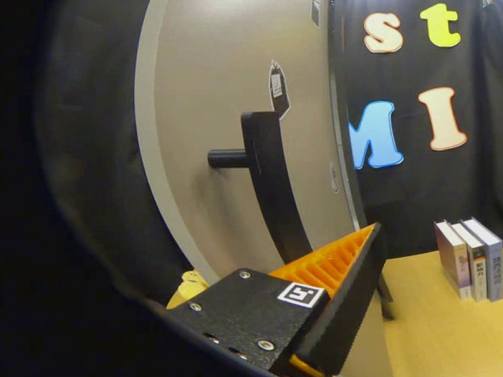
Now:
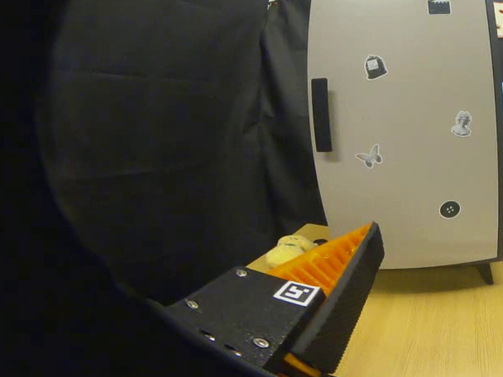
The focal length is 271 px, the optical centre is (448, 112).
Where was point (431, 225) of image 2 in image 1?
hidden
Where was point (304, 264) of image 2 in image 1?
on the gripper
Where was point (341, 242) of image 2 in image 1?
on the gripper
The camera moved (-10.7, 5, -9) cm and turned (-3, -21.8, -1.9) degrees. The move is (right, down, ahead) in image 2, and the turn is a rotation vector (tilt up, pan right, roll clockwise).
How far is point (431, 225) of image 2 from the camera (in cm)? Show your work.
Same point in image 1: hidden, so can't triangulate
Depth by eye ≈ 43.0 cm
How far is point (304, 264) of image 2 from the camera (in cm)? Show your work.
Same point in image 1: it moves with the camera, so can't triangulate
Depth by eye ≈ 8.9 cm
